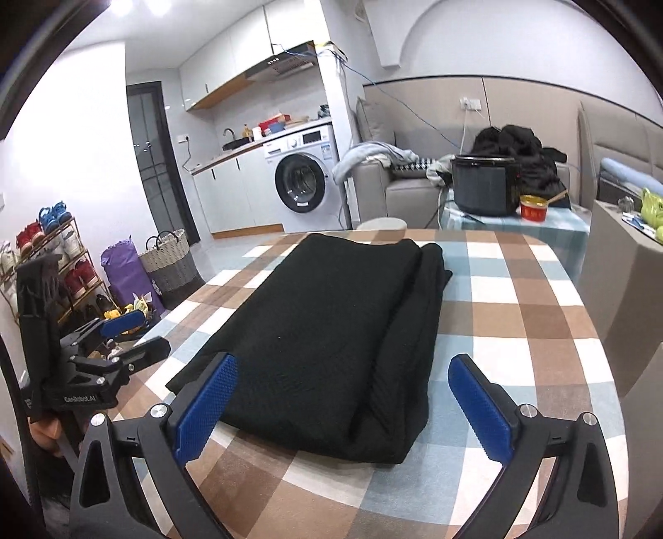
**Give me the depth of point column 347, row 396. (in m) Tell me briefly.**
In this image, the depth of point column 347, row 396 is roughly 0.180 metres.

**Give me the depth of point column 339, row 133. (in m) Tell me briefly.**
In this image, the depth of point column 339, row 133 is roughly 1.713 metres.

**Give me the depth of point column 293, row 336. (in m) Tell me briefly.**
In this image, the depth of point column 293, row 336 is roughly 0.267 metres.

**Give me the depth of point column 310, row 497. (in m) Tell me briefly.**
In this image, the depth of point column 310, row 497 is roughly 0.135 metres.

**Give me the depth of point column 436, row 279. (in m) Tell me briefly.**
In this image, the depth of point column 436, row 279 is roughly 0.322 metres.

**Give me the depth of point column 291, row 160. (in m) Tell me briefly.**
In this image, the depth of point column 291, row 160 is roughly 1.857 metres.

